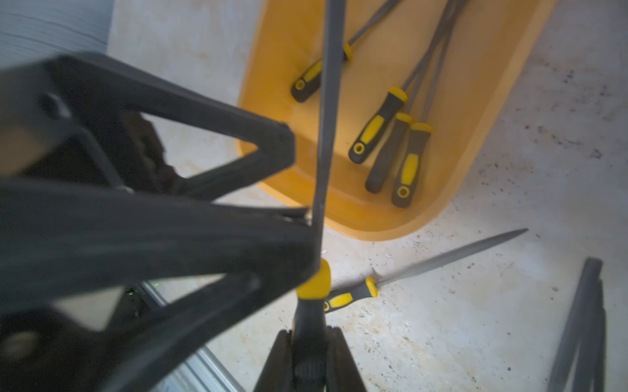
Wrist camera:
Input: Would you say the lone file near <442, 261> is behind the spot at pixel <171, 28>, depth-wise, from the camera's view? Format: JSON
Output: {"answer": false}
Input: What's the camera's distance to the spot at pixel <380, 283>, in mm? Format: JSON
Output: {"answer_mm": 197}
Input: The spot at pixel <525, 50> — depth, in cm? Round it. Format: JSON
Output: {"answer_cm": 11}
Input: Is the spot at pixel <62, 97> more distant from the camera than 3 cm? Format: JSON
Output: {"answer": true}
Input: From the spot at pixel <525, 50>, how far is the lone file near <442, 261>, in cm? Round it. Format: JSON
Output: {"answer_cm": 14}
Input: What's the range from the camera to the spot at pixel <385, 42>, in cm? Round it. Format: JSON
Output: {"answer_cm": 19}
